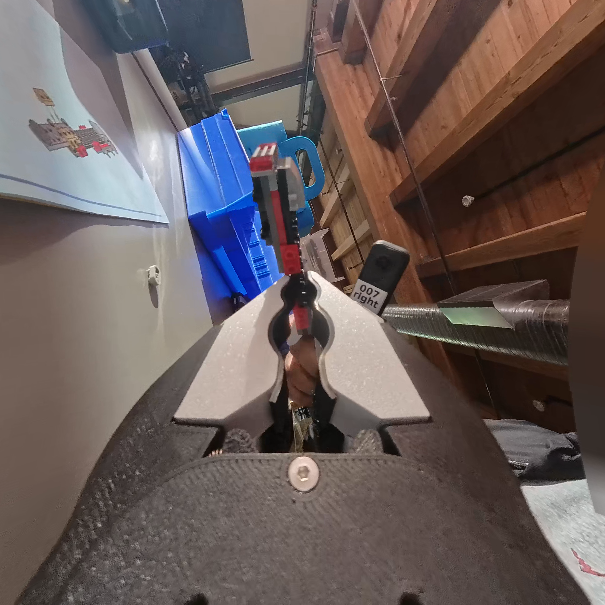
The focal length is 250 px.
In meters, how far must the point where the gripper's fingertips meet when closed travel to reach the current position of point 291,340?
0.107

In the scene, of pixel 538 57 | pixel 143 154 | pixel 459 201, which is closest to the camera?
pixel 143 154

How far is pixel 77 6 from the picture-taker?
213 mm

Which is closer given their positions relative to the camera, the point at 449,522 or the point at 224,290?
the point at 449,522

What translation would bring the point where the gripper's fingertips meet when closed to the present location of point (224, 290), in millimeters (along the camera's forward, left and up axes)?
(249, 124, 3)

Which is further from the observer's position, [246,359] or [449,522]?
[246,359]

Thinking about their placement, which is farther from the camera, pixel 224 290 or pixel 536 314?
pixel 536 314

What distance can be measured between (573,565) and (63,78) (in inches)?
16.57

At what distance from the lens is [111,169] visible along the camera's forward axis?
0.547 ft

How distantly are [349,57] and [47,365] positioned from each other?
556.0 cm

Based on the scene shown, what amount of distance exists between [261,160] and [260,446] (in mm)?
201

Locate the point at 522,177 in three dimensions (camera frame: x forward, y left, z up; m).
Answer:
(2.395, -2.076, 1.176)

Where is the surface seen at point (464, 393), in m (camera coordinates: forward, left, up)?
(4.186, -2.674, -1.499)

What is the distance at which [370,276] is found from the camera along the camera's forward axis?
29.9 centimetres

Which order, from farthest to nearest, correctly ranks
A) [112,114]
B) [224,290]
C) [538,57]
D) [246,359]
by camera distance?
[538,57] > [224,290] > [112,114] > [246,359]

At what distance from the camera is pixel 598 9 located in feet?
4.692

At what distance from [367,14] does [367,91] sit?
84.9 cm

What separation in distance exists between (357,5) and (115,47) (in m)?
4.818

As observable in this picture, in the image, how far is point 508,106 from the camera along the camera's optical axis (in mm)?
2049

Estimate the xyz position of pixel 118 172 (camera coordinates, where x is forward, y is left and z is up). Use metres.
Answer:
(0.176, 0.127, 0.090)

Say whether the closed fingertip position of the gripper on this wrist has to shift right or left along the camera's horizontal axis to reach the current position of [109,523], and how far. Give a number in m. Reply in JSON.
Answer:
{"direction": "left", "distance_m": 0.036}

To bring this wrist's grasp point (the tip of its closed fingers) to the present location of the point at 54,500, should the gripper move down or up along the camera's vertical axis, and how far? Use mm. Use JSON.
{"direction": "down", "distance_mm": 70}

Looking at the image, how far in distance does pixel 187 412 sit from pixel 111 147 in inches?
8.13

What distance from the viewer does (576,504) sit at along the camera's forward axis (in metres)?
0.196

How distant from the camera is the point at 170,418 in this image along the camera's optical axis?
0.064 metres

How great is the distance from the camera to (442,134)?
121.82 inches

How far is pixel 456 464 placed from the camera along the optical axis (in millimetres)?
55
